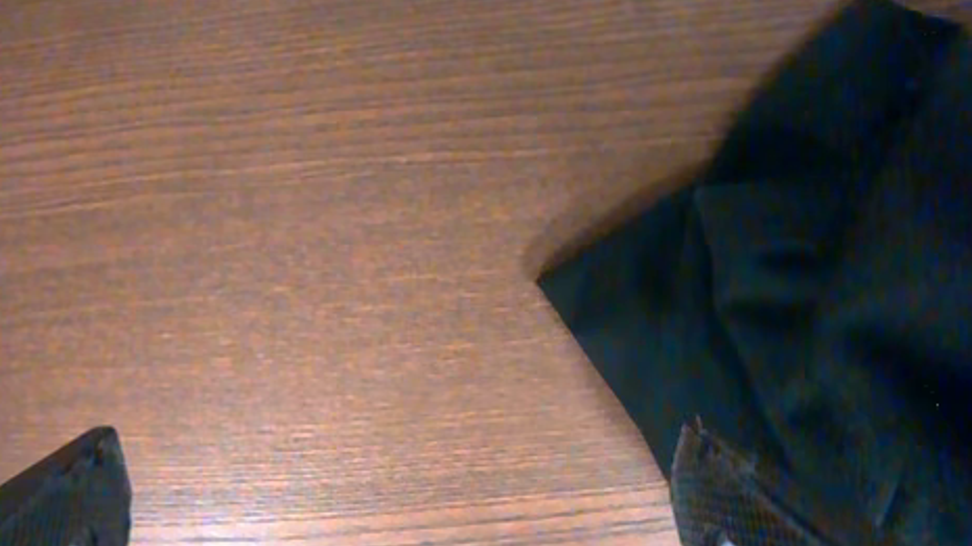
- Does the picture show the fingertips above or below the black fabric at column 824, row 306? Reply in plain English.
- The fingertips appear below the black fabric at column 824, row 306 in the picture.
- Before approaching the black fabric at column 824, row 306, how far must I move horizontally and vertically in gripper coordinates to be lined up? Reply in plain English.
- You'd move 167 millimeters to the right and 76 millimeters down.
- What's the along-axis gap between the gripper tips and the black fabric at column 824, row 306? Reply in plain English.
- 154 millimeters or so.
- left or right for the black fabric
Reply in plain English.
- It's right for the black fabric.
